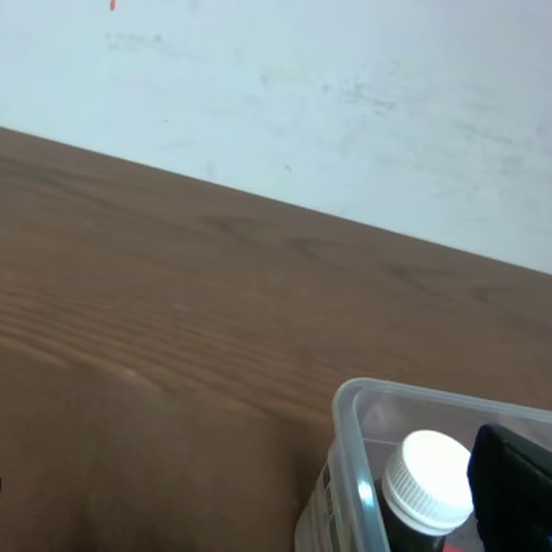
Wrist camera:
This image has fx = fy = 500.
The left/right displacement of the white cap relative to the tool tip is seven centimetres right.
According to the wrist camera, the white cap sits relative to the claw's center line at six centimetres down.
